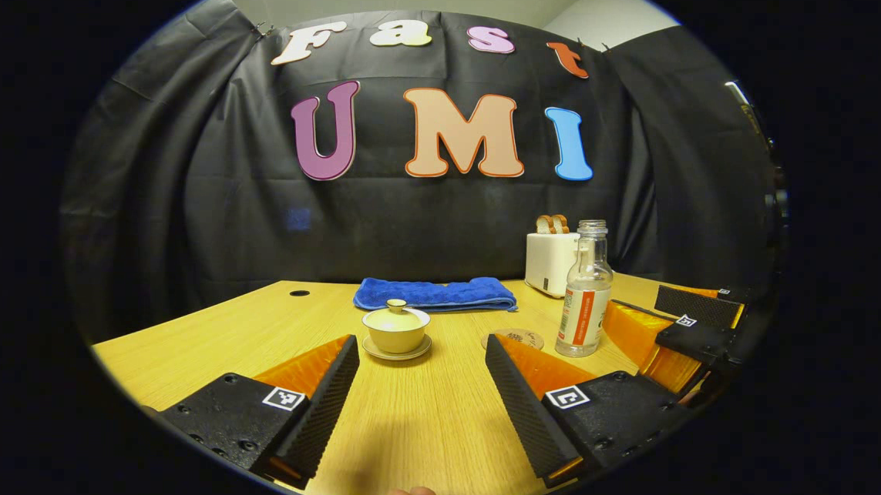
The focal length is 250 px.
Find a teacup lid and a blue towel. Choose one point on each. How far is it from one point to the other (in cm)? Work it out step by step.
Teacup lid: pixel (399, 318), depth ≈ 28.4 cm
Blue towel: pixel (478, 295), depth ≈ 45.8 cm
Difference across the image ≈ 14.0 cm
Depth difference = 45.8 - 28.4 = 17.4 cm
Total distance = √(difference across the image² + depth difference²) = √(14.0² + 17.4²) = 22.3 cm
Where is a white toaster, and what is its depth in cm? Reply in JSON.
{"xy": [553, 249], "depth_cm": 49.0}
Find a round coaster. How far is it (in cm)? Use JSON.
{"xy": [536, 339], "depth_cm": 29.7}
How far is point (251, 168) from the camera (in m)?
0.633
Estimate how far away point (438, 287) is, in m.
0.536
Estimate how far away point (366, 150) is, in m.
0.640
